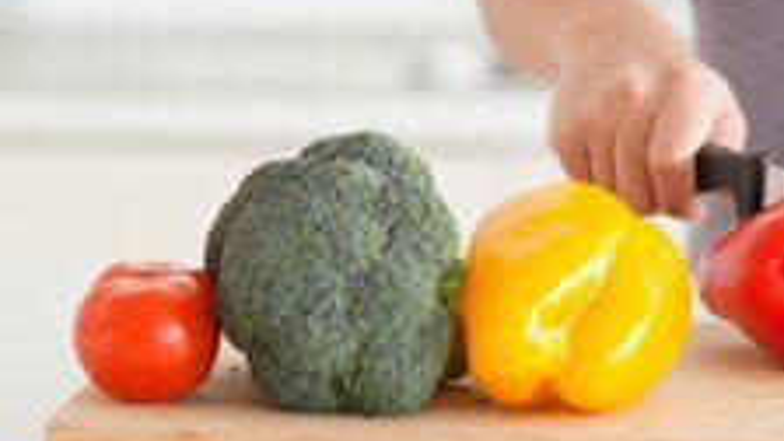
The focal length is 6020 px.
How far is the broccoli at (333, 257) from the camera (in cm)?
229.7
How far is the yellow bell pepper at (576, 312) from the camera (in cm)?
231.8
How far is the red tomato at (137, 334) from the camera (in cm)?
231.3
